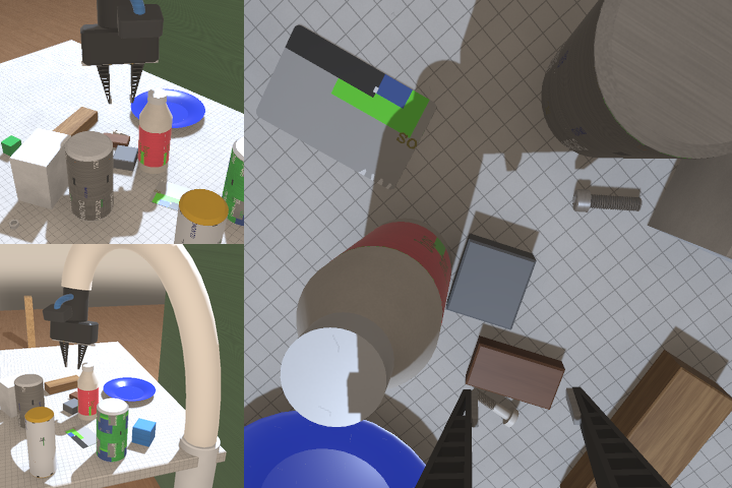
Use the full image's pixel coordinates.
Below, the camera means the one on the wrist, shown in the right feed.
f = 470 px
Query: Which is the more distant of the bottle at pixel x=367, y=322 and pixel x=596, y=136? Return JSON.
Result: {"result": "pixel x=596, y=136"}
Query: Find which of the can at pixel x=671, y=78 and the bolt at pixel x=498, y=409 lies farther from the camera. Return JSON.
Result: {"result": "bolt"}
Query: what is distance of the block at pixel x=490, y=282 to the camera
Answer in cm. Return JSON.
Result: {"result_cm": 25.3}
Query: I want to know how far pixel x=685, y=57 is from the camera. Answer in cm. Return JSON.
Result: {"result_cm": 13.9}
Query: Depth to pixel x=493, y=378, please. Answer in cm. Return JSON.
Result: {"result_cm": 27.2}
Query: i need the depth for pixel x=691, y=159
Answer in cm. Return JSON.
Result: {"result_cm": 25.3}
